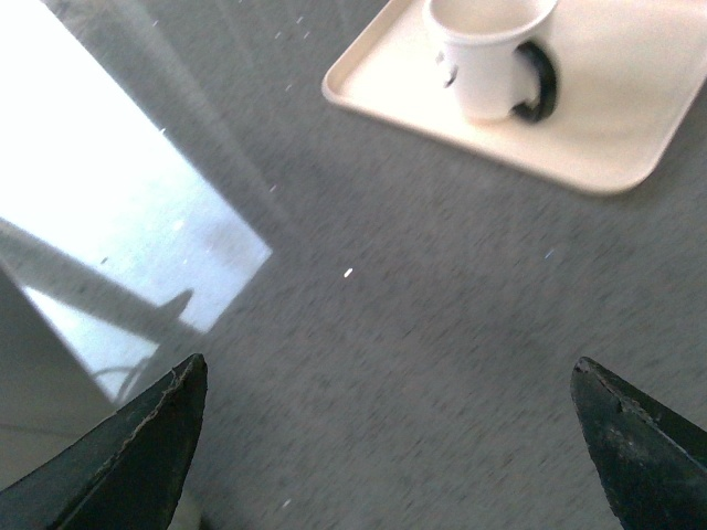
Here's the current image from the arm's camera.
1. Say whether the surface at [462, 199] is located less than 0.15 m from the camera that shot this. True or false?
False
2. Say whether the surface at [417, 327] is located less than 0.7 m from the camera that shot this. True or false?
True
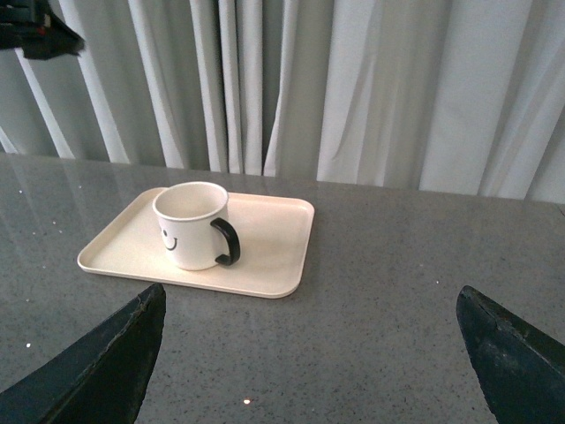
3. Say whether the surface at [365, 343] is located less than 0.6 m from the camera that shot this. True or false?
True
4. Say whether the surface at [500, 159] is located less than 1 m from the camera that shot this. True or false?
True
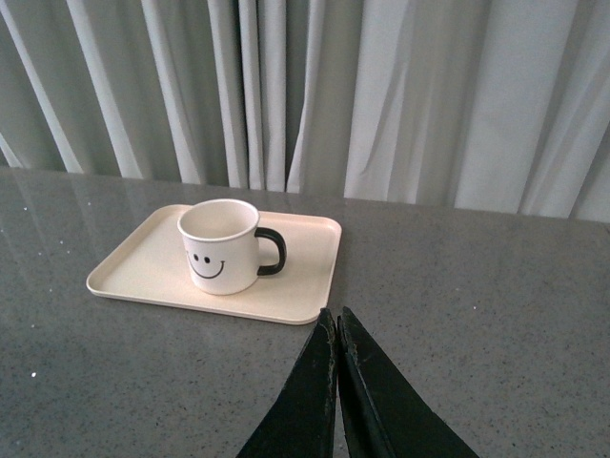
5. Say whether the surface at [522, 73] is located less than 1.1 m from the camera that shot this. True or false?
True
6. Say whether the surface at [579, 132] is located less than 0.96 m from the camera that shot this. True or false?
True
